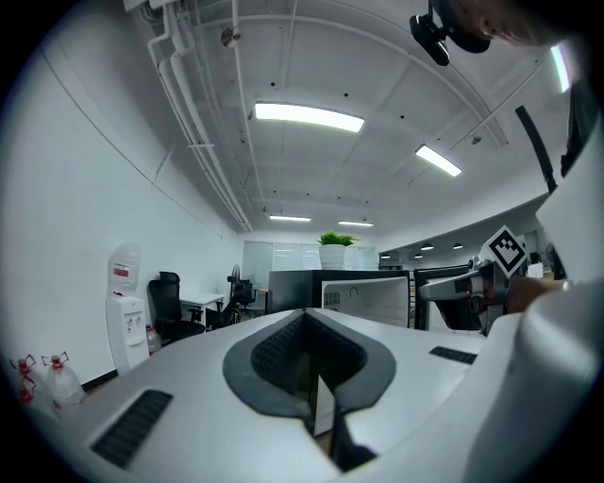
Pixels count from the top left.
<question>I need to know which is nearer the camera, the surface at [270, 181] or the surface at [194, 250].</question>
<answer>That's the surface at [194, 250].</answer>
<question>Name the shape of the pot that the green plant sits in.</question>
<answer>Round, like a short cylinder</answer>
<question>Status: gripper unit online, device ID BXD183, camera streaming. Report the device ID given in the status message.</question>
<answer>The device ID is BXD183.</answer>
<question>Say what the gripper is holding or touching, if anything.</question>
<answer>The gripper doesn't appear to be holding anything.</answer>
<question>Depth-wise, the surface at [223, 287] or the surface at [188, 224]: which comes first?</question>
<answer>It's the surface at [188, 224].</answer>
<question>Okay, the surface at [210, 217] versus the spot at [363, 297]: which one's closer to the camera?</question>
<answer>Looks like the spot at [363, 297].</answer>
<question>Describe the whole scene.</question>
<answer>A wide fisheye view shows a white-walled office-like room with long ceiling lights and exposed pipes. A gripper with dark pads fills the foreground, and behind it are a potted green plant on top of a dark box-like unit with a pale interior, black office chairs and a white table. A white water dispenser stands by the left wall with large clear bottles near it.</answer>
